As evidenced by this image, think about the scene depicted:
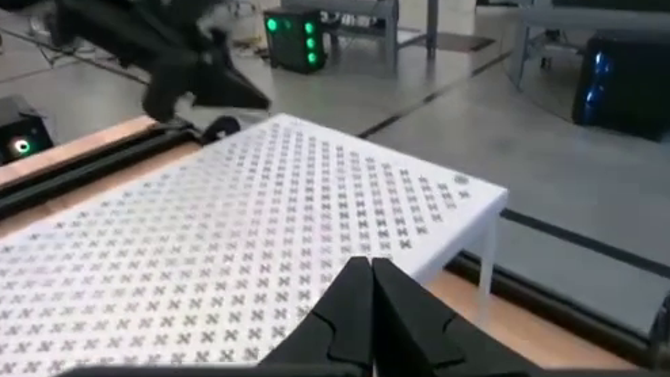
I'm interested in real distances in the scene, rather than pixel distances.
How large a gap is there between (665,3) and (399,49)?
2.010 metres

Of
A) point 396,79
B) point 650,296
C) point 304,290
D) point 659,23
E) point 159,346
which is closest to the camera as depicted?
point 159,346

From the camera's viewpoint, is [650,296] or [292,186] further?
[650,296]

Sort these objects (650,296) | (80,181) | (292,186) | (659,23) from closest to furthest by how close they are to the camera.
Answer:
(292,186)
(80,181)
(650,296)
(659,23)

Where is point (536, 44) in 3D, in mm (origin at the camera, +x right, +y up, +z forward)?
(1484, 1063, 3269)

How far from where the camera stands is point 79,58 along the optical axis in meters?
4.520

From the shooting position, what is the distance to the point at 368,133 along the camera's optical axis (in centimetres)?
273.0

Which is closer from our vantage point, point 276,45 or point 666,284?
point 666,284

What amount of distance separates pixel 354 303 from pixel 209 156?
12.17 inches

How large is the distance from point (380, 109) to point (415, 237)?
9.388 feet

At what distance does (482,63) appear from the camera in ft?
12.035

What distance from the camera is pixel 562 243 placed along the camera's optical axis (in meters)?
1.754

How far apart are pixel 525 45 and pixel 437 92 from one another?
710mm

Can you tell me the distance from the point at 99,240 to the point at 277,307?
0.138 m

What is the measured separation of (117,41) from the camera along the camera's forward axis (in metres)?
0.409

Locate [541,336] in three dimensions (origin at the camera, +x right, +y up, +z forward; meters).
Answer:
(0.176, -0.127, 0.370)

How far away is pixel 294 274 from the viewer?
23.6 cm

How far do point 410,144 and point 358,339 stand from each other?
2.556m

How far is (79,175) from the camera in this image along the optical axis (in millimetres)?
652

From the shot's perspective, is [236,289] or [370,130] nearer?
[236,289]

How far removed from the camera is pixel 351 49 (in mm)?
4267

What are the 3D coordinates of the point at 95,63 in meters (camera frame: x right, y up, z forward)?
(-2.405, 1.257, 4.405)

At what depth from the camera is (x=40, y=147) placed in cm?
205.2
